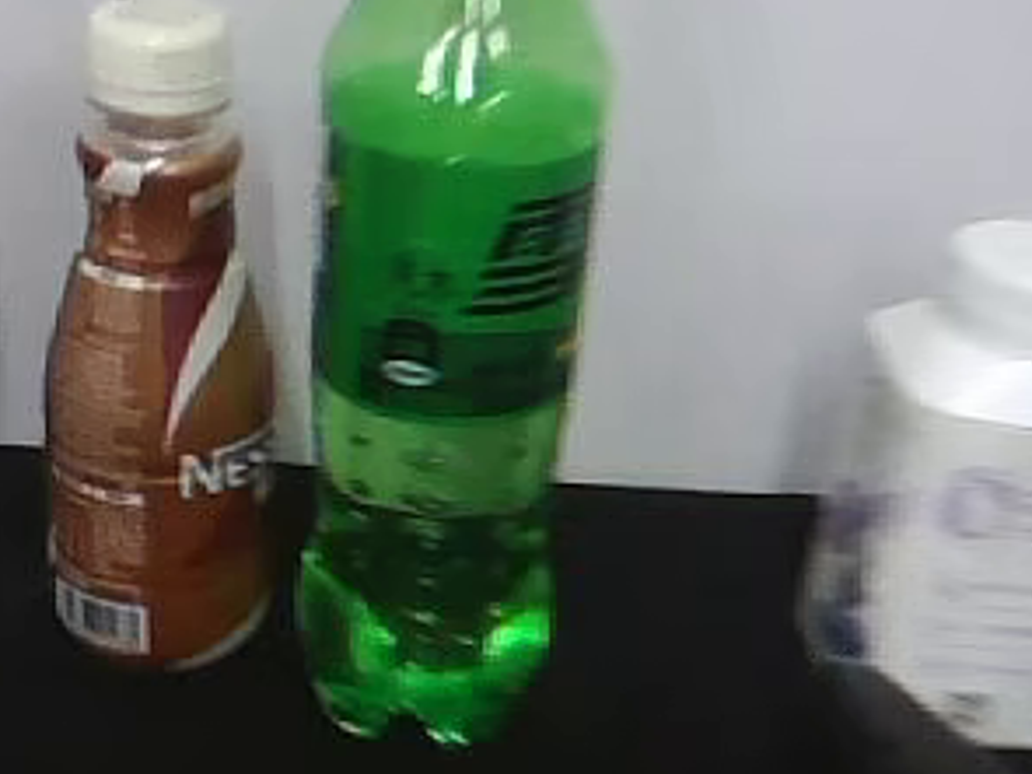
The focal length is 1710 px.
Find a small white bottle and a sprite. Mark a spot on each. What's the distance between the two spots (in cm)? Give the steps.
Small white bottle: pixel (974, 523), depth ≈ 45.7 cm
Sprite: pixel (449, 274), depth ≈ 39.0 cm
Offset across the image ≈ 15.4 cm
Depth offset = 45.7 − 39.0 = 6.7 cm
Distance = √(offset across the image² + depth offset²) = √(15.4² + 6.7²) = 16.8 cm
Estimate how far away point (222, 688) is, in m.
0.505
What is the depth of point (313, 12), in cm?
53.5
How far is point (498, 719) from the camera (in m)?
0.485
